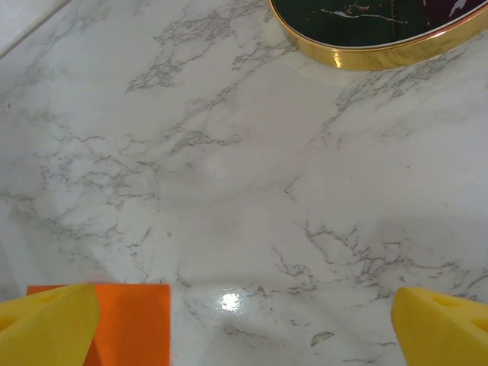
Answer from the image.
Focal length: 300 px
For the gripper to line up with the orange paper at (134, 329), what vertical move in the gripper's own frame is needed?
Down: 4.9 inches.

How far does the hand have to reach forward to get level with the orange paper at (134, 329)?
3.6 inches.

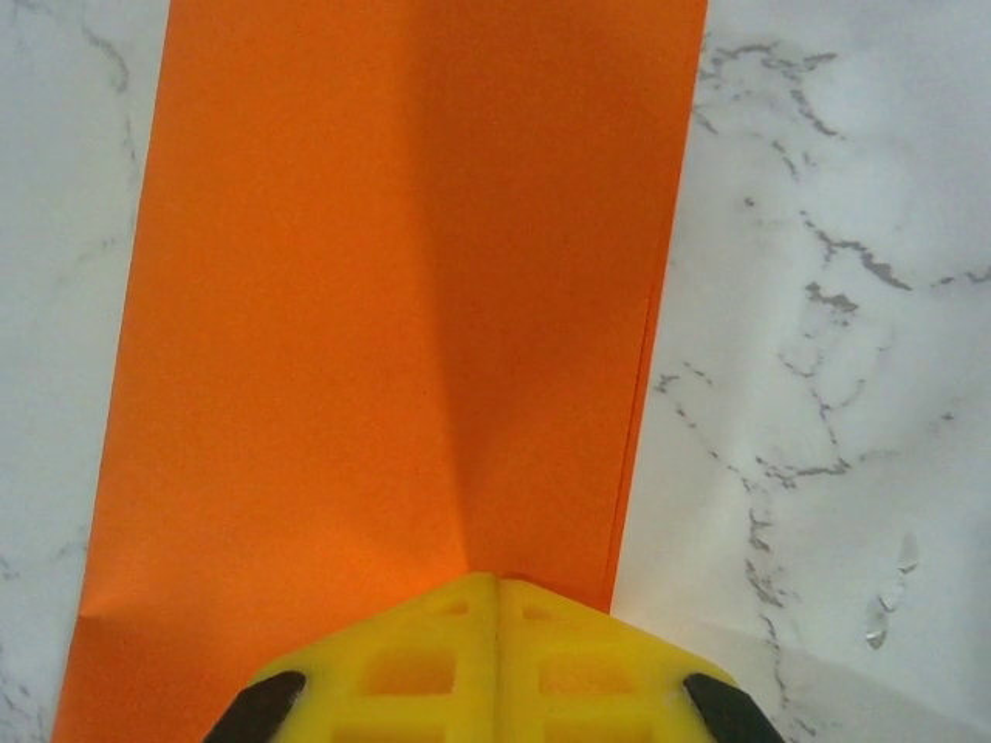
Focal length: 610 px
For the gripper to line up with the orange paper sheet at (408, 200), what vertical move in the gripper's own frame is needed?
Up: 2.2 inches.

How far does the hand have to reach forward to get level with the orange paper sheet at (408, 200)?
1.3 inches.

